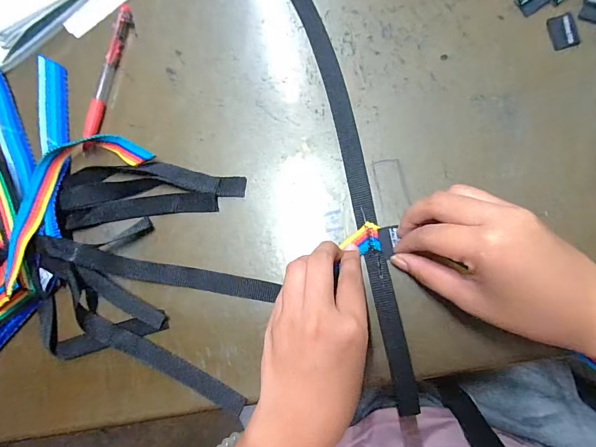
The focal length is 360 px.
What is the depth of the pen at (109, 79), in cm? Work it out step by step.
Edge pixels: (129, 5), (87, 138)
Real size parallel to the image plane: about 12.2 cm
Size in pixels = sqrt((129 - 87)^2 + (138 - 5)^2) = 139 px
Depth = focal length * real size / size in pixels = 360 * 12.2 / 139 = 31.6 cm
